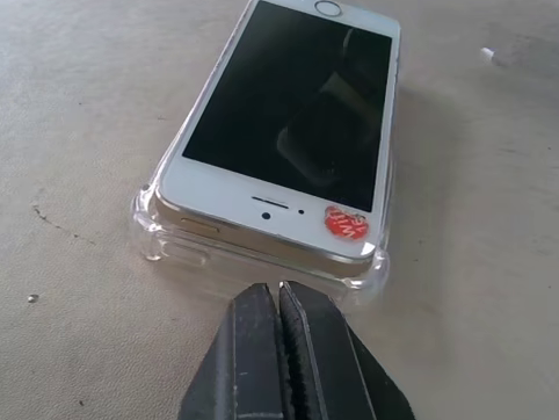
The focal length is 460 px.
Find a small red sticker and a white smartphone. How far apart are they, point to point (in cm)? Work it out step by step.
Small red sticker: at (351, 226), depth ≈ 11.2 cm
White smartphone: at (261, 125), depth ≈ 13.0 cm
Offset in the image plane ≈ 3.7 cm
Depth offset = 13.0 - 11.2 = 1.8 cm
Distance = √(offset in the image plane² + depth offset²) = √(3.7² + 1.8²) = 4.1 cm
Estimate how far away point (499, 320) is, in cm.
10.8
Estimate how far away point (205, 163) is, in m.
0.118
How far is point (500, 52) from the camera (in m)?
0.199
